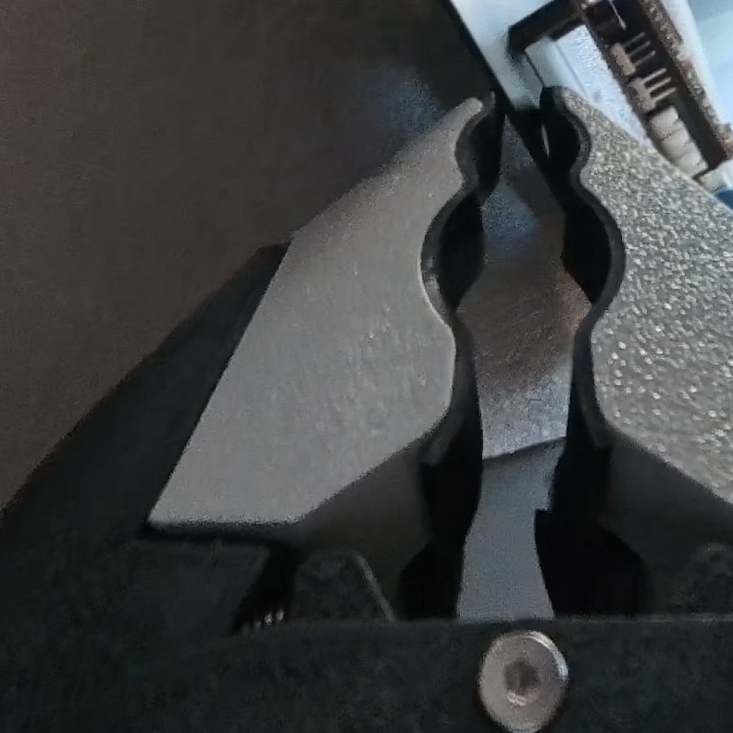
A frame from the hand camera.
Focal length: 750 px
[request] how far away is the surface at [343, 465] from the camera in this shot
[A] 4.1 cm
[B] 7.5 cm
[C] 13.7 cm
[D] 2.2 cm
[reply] [B]
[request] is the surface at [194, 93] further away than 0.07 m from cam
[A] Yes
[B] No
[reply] [A]
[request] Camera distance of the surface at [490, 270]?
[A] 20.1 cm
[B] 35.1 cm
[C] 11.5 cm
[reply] [A]
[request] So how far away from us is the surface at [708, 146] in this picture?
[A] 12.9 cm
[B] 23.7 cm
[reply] [A]
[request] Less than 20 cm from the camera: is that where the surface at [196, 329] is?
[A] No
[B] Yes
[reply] [B]
